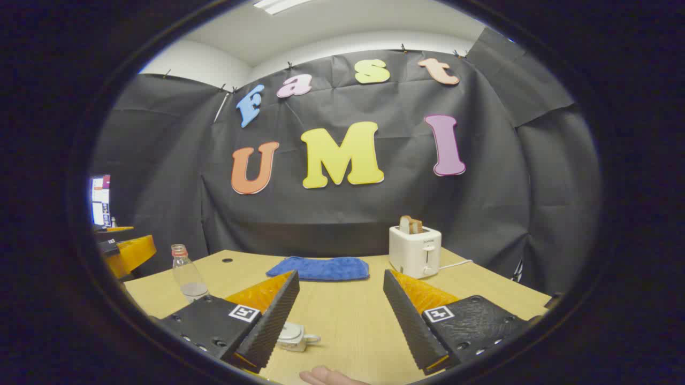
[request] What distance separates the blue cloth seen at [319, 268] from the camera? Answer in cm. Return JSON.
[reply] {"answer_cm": 54}
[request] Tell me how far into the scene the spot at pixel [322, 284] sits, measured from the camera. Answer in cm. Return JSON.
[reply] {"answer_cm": 46}
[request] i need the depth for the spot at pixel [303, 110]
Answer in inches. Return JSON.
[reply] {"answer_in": 30}
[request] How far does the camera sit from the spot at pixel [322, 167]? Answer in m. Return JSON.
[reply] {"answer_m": 0.73}
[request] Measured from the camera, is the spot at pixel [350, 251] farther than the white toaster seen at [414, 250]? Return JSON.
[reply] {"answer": true}
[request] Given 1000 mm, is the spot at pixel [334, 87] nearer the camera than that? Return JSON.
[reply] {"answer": true}
